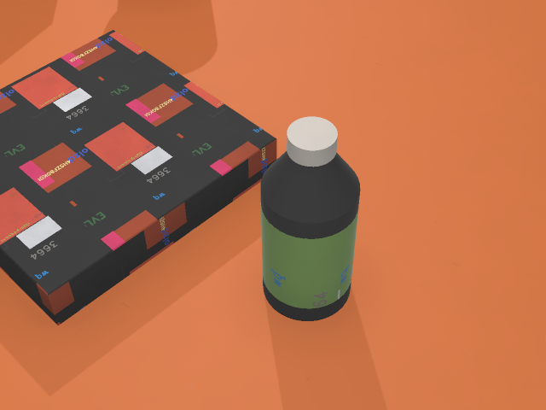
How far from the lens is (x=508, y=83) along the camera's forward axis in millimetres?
753

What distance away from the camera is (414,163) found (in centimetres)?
68.3

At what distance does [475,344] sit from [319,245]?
136 millimetres

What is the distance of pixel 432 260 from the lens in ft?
2.012

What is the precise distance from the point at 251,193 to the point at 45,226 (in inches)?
6.39

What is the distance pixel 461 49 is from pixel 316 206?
359mm

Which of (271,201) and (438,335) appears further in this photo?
(438,335)

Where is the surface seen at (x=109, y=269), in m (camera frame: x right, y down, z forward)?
(-0.115, 0.045, 0.583)

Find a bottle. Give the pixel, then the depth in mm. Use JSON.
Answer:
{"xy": [309, 224], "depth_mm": 503}

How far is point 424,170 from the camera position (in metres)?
0.677

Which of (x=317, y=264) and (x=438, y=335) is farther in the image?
(x=438, y=335)

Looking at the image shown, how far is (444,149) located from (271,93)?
0.533 ft

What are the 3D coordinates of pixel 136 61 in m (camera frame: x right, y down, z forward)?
(-0.118, -0.125, 0.720)

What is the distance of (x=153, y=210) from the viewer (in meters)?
0.600

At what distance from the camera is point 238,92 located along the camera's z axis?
0.747m

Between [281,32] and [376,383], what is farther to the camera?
[281,32]

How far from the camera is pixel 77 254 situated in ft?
1.877

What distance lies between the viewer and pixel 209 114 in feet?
2.202
